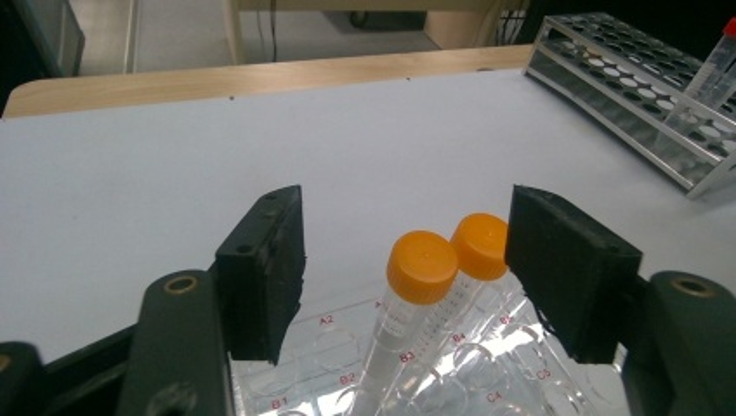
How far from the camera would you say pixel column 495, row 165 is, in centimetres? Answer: It's 35.0 cm away.
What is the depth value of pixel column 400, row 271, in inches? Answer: Its depth is about 4.4 in.
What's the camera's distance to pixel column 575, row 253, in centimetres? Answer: 7.6 cm, roughly.
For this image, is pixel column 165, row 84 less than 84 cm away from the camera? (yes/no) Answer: yes
